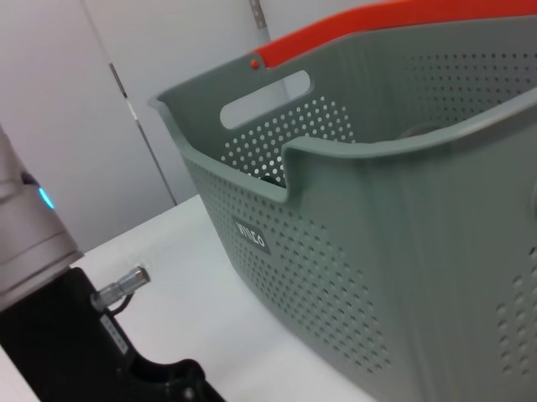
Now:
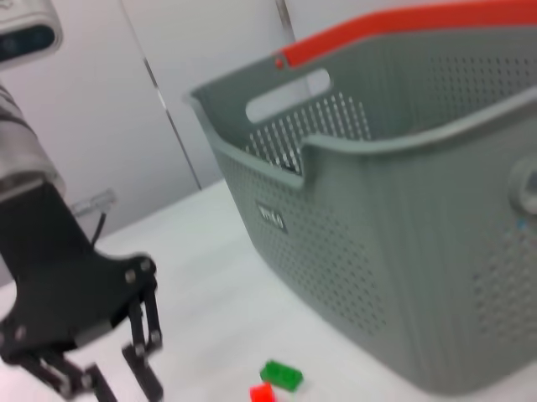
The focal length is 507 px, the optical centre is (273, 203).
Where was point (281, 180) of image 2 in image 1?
[260, 193]
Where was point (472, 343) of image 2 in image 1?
[493, 382]
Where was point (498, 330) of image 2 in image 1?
[522, 364]
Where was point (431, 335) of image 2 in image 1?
[445, 375]
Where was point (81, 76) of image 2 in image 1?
[41, 85]
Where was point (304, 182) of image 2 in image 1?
[287, 195]
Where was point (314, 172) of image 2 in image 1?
[299, 183]
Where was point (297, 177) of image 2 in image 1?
[279, 188]
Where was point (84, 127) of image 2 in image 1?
[45, 140]
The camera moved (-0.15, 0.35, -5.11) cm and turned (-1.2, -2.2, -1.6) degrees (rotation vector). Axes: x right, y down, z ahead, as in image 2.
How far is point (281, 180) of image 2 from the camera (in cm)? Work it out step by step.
Match in image 1: (260, 193)
Lens distortion: small
With the camera's turn undone = (260, 193) rotated by (1.2, 2.2, 1.6) degrees = (280, 182)
Disparity in y = 182 − 180 = 2 px, too small to triangulate
Depth by eye ≈ 33.7 cm
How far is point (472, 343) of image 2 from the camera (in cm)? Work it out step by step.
Match in image 1: (493, 382)
Lens distortion: small
With the camera's turn undone = (493, 382) rotated by (1.2, 2.2, 1.6) degrees = (510, 380)
Disparity in x = 510 − 472 = 38 px
Pixels from centre = 510 − 273 = 237 px
Depth = (focal length × move right − pixels from centre × move ahead) / disparity = (507 × (-0.15) − 237 × (-5.11)) / 38 = (-76.05 − (-1211.07)) / 38 = 1135.02 / 38 = 29.9 cm
